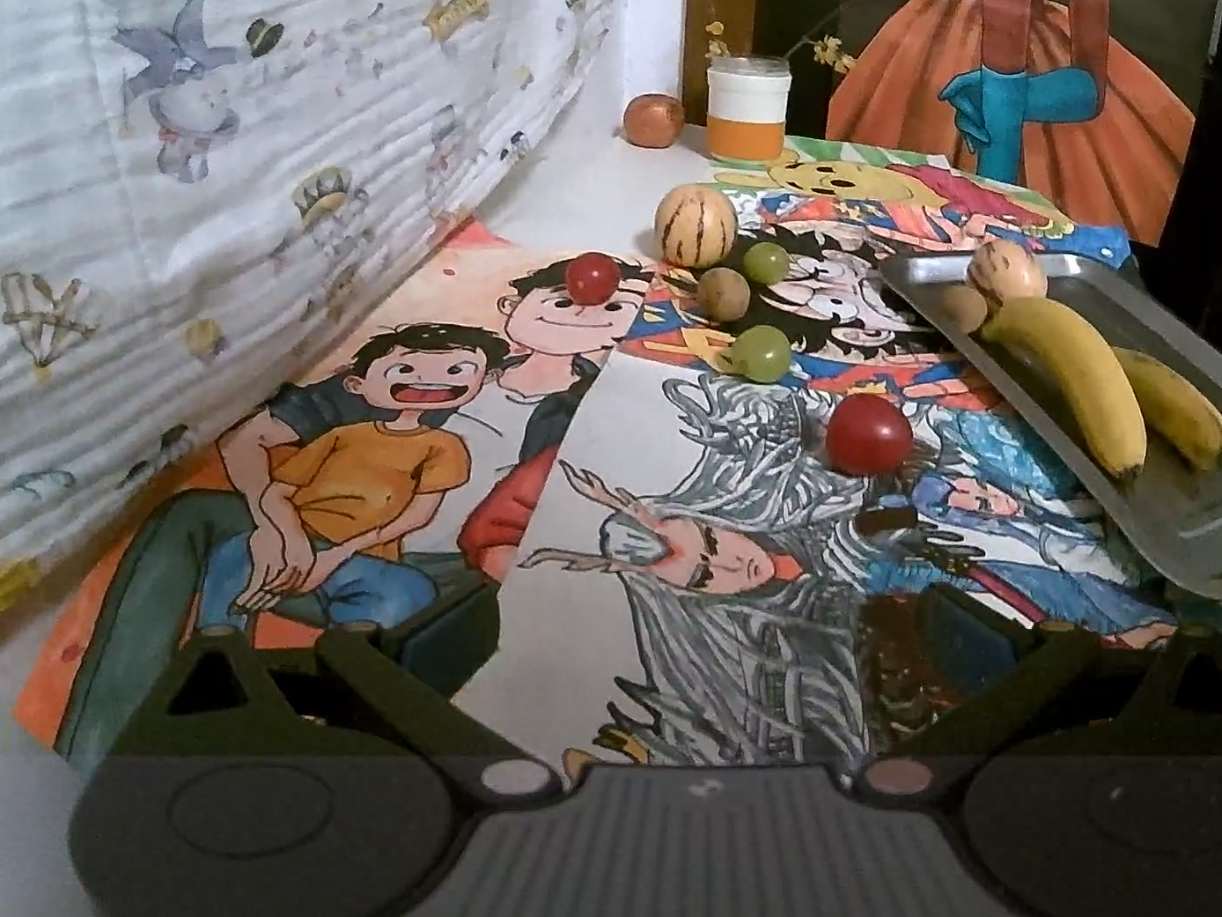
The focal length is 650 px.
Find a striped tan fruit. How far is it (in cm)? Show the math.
Pixel: (698, 222)
Opposite edges: (655, 226), (736, 226)
Apparent span = 736 - 655 = 81 px
Physical span: about 4.9 cm
Depth = focal length * physical span / apparent span = 650 * 4.9 / 81 = 39.3 cm
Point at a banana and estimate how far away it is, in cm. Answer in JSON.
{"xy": [1045, 329], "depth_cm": 29.4}
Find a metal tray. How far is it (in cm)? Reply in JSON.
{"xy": [1221, 532], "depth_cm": 22.6}
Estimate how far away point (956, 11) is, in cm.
73.7
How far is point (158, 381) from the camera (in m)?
0.158
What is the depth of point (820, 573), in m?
0.202
